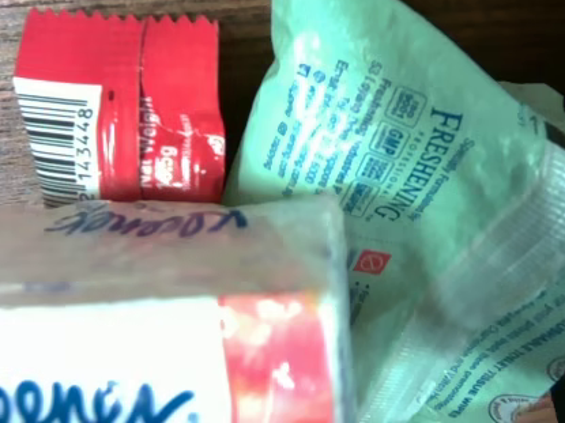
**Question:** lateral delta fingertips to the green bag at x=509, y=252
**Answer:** Right: 2.9 cm

